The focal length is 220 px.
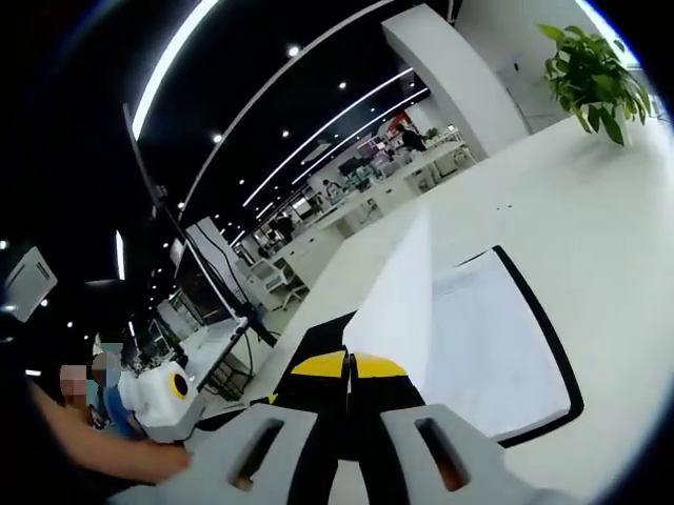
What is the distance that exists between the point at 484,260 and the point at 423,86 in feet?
22.426

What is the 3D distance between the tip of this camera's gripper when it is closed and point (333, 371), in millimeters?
42

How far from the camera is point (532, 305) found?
19.4cm

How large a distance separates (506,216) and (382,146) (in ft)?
16.113

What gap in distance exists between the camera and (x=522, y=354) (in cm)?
15.4

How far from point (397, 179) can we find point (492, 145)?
126.8 centimetres

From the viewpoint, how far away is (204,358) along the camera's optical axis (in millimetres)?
459

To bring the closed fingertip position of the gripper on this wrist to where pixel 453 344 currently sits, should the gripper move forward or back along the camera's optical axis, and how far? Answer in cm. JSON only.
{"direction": "forward", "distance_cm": 10.9}

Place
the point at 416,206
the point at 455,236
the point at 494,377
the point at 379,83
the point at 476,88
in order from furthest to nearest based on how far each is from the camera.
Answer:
the point at 379,83, the point at 476,88, the point at 416,206, the point at 455,236, the point at 494,377

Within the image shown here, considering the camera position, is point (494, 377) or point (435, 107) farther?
point (435, 107)

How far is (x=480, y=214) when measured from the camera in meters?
0.467

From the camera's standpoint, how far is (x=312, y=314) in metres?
0.637

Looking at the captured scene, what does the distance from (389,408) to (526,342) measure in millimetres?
201

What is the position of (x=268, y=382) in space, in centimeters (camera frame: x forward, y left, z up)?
(44.2, 18.3, -29.4)

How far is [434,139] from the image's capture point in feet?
13.978

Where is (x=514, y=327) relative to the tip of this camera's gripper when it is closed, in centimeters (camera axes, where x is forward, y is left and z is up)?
(6.1, -18.4, -1.6)

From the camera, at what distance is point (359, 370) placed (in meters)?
0.093

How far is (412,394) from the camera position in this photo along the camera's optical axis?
2.83 inches

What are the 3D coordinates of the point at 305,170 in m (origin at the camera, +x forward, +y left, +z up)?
(5.678, 1.091, 2.365)

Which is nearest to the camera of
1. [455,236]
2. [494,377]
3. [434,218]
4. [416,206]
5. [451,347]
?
[494,377]

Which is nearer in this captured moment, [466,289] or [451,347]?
[451,347]

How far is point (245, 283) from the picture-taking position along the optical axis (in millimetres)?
3566

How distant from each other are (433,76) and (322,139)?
4436 mm

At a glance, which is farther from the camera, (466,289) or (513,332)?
(466,289)

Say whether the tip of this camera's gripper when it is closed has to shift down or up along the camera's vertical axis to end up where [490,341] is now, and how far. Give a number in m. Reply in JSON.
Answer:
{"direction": "down", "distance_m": 0.032}

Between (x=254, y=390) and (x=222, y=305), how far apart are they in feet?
0.740

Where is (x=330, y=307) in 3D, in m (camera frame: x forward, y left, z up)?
(0.601, 0.043, -0.138)
